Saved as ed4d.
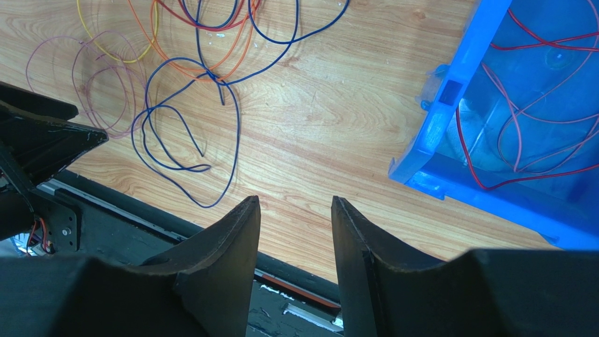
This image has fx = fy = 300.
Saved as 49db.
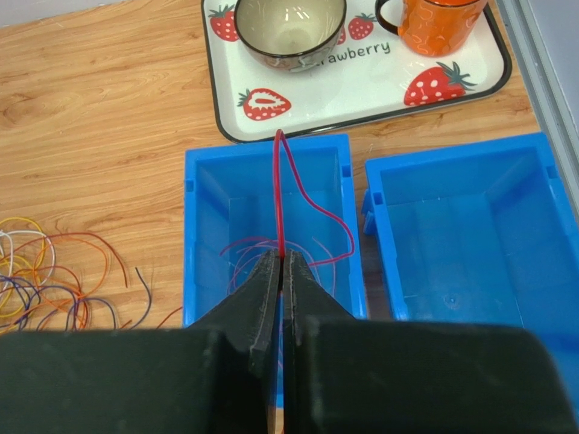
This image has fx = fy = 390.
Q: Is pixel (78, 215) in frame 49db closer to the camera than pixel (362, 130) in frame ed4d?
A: no
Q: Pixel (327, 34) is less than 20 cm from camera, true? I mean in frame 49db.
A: no
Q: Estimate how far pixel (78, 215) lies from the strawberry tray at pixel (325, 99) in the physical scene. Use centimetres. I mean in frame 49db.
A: about 34.1 cm
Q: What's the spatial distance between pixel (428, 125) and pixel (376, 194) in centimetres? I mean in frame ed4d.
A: about 13.9 cm
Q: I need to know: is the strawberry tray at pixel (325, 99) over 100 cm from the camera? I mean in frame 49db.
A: no
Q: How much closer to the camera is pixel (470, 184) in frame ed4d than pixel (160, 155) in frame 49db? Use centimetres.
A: 28.4 cm
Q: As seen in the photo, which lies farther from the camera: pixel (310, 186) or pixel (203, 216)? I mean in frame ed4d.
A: pixel (203, 216)
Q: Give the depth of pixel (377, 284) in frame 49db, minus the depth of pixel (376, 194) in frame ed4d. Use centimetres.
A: 14.1 cm
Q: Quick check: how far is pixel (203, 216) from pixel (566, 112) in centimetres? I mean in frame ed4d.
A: about 34.6 cm
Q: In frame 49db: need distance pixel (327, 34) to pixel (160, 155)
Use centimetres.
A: about 25.2 cm
